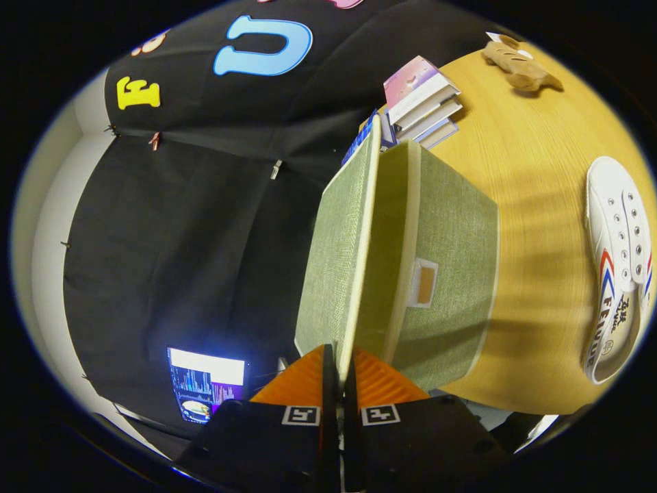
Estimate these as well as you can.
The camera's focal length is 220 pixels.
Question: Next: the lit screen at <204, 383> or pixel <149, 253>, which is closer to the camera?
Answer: The lit screen at <204, 383>, it seems.

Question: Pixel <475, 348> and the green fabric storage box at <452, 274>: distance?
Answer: The distance is about 5.4 inches.

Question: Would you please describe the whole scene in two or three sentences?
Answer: A wide-angle view shows a gripper with orange fingers at a green fabric storage box on a light wooden surface. A white shoe, a brown object and what looks like a small stack of books are also on the surface. Behind them are black cloth with colourful letters on it and a lit screen.

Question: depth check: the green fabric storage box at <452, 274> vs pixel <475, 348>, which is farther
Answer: Pixel <475, 348> is further away.

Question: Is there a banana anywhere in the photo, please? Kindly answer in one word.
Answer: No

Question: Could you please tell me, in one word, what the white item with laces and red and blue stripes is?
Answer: Shoe

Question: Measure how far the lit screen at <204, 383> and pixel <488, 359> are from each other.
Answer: ~39.4 inches

